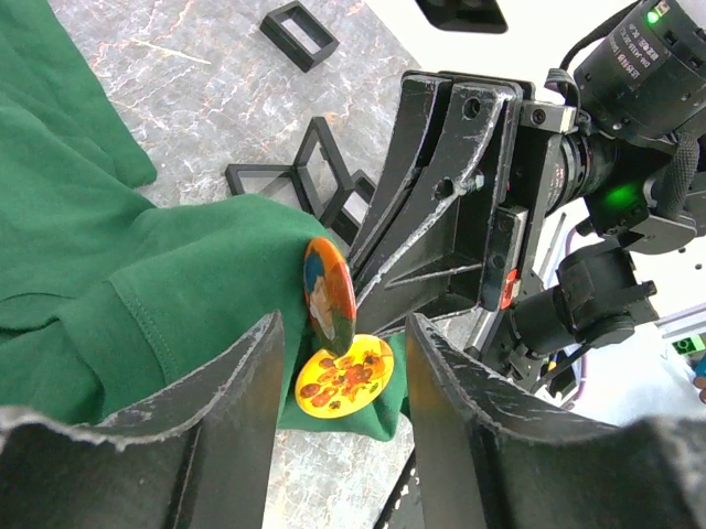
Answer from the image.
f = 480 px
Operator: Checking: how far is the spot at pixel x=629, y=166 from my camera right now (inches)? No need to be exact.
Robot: ~11 in.
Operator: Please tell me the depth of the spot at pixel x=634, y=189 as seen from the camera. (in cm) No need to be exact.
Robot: ~27 cm.
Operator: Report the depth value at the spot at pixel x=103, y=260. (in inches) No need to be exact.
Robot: ~11 in.
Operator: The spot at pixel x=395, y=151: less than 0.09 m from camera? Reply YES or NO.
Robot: NO.
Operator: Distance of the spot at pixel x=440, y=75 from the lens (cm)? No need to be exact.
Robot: ~21 cm.
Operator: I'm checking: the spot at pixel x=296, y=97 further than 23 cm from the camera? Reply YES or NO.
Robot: YES.
